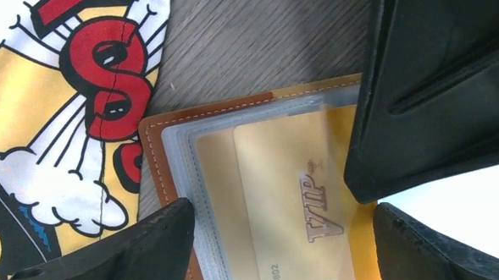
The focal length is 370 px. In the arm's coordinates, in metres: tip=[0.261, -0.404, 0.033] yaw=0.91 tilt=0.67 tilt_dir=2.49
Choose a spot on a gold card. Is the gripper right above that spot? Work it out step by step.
Gold card: pixel (300, 221)
Spot straight below the gripper: (282, 208)
Offset right in the image ≈ 0.007 m
Offset up in the image ≈ -0.003 m
Image right, in the arm's axes = (cos(yaw), sin(yaw)) = (cos(0.91), sin(0.91)) = (0.614, 0.790)
Image up, in the arm's axes = (-sin(yaw), cos(yaw)) = (-0.790, 0.614)
Move = offset right × image right + offset up × image up = 0.007 × (0.614, 0.790) + (-0.003) × (-0.790, 0.614) = (0.007, 0.004) m
Target = tip + move = (0.261, -0.404) + (0.007, 0.004) = (0.268, -0.400) m
Length of the move = √(0.007² + 0.004²) = 0.008 m
Lined up (within 0.02 m)? 0.008 < 0.02, so yes
